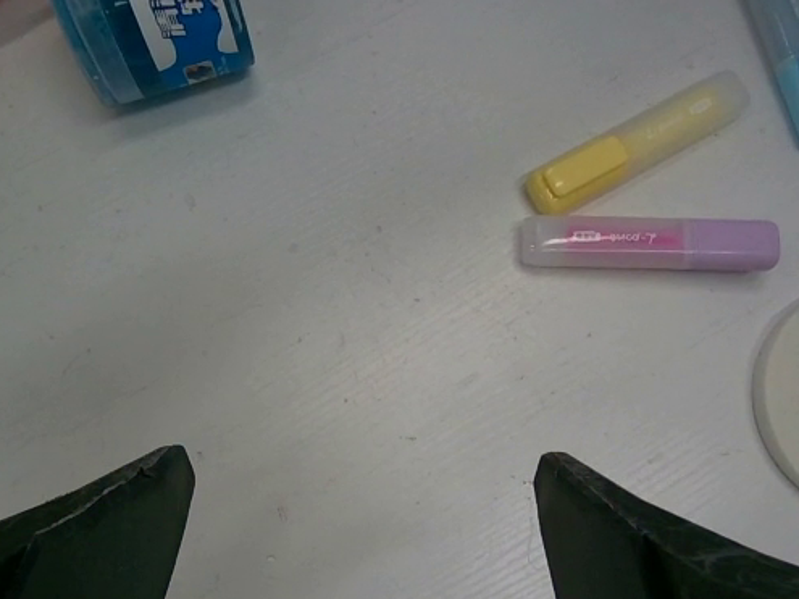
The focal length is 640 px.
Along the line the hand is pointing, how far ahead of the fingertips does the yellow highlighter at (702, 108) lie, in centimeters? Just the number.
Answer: 21.4
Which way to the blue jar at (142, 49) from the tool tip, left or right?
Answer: left
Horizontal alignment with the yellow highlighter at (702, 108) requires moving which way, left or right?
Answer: right
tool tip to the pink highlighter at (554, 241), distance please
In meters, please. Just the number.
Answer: 0.184
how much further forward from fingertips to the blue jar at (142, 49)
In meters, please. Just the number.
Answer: 0.189
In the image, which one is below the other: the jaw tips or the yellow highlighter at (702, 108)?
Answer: the jaw tips
